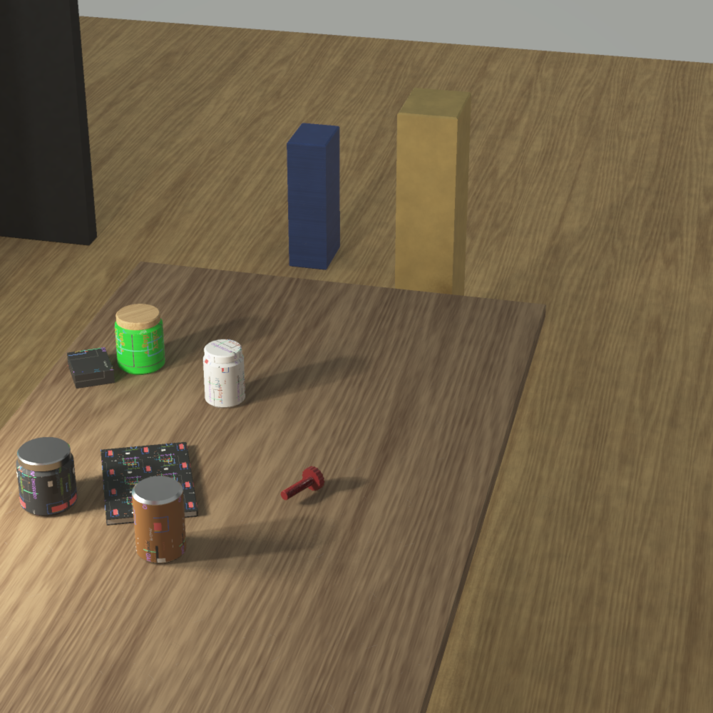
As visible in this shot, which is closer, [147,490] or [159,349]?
[147,490]

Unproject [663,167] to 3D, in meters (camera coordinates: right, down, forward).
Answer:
(1.072, -0.659, 5.739)

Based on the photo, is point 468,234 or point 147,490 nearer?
point 147,490

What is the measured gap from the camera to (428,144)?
160.05 inches

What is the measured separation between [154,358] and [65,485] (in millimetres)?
446

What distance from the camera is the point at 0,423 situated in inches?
165.91

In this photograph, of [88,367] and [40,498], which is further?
[88,367]

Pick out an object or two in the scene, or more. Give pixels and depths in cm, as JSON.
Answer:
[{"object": "jar", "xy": [224, 373], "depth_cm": 276.6}, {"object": "box", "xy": [90, 368], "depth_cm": 287.2}]

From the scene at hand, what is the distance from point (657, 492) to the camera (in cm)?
393.5

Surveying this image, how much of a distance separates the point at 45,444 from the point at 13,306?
234.9cm

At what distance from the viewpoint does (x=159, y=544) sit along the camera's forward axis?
2389 millimetres

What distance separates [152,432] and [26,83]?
249.1 centimetres

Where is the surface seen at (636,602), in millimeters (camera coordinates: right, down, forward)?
(605, 533, 3555)

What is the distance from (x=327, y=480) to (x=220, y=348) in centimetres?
32.9

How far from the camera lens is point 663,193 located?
5.538 meters

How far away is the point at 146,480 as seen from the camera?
2.404m

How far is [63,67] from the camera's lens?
489.1cm

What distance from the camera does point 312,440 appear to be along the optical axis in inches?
106.86
